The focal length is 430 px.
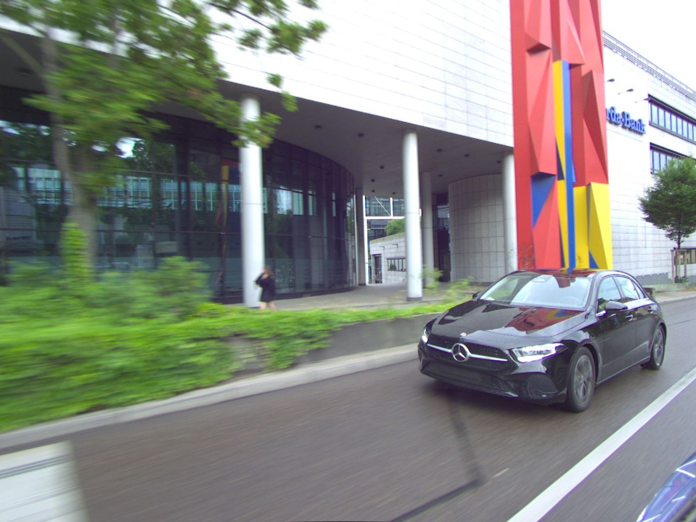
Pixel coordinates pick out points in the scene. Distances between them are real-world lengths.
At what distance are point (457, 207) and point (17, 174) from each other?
84.7 feet

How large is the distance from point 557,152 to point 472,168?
14108 mm

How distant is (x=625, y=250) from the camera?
29886mm

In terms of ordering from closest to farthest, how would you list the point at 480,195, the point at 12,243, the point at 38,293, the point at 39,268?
the point at 38,293 → the point at 39,268 → the point at 12,243 → the point at 480,195

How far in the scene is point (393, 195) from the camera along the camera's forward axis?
38.0 meters

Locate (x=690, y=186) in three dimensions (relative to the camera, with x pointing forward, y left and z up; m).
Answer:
(23.90, -18.87, 3.95)

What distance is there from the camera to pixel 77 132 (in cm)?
629

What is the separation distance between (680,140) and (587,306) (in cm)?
4260

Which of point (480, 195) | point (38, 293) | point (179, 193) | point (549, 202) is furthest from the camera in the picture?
point (480, 195)

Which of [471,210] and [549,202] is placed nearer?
[549,202]

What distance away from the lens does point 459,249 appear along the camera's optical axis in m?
31.3

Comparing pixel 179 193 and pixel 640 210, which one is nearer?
pixel 179 193

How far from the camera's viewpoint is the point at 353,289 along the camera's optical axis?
25.9 metres

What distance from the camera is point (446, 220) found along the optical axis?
39.7m

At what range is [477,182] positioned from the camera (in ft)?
97.9

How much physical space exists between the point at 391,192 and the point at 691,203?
64.9ft

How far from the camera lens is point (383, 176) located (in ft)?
96.6

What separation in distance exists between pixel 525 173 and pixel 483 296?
974 cm

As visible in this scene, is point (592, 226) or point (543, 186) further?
point (592, 226)

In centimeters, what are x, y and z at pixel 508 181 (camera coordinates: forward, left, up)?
(2303, -858, 406)

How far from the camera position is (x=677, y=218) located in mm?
24709

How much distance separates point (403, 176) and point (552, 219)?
20.9ft

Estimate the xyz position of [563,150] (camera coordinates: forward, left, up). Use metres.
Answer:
(14.93, -7.42, 3.67)
